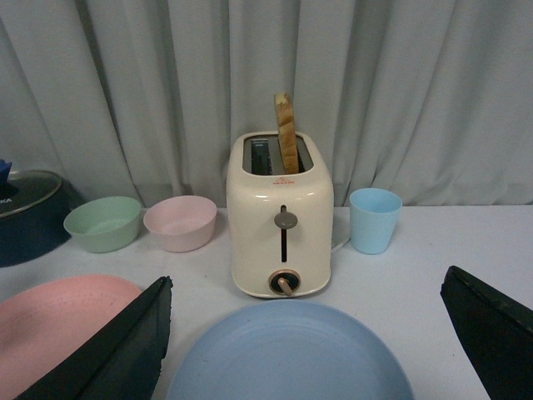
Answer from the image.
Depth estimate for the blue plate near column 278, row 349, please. 35.7 centimeters
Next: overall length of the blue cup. 9.8 centimeters
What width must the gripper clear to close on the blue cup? 6.2 centimeters
